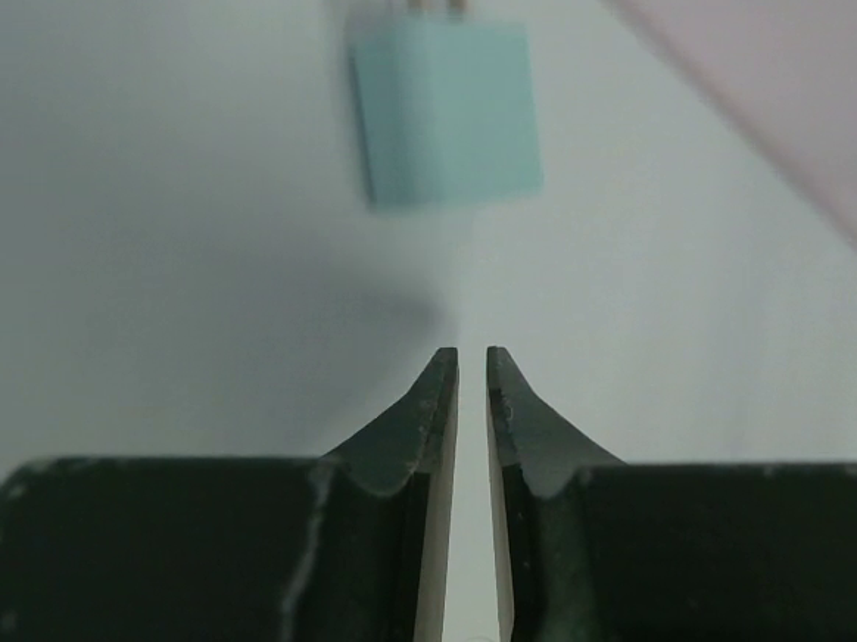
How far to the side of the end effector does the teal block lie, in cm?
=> 0.5 left
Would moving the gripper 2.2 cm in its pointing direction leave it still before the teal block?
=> Yes
